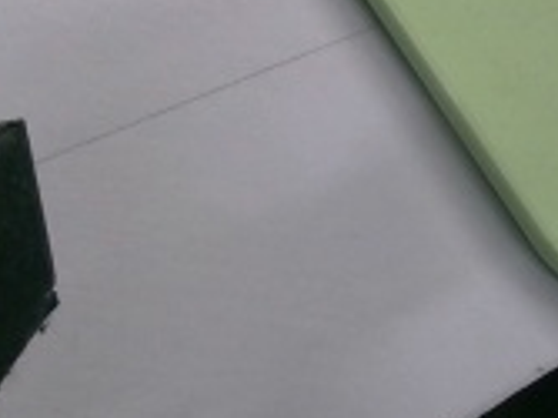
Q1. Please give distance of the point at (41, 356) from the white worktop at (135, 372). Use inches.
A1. 0.8 in

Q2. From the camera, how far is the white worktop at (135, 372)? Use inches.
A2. 6.5 in

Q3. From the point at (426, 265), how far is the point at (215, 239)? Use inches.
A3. 2.1 in

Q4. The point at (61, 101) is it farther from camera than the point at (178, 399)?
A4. yes

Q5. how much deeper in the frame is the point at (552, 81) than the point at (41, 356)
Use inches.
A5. 1.7 in

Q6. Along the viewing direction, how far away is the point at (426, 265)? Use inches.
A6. 7.3 in

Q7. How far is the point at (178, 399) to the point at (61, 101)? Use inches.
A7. 3.2 in

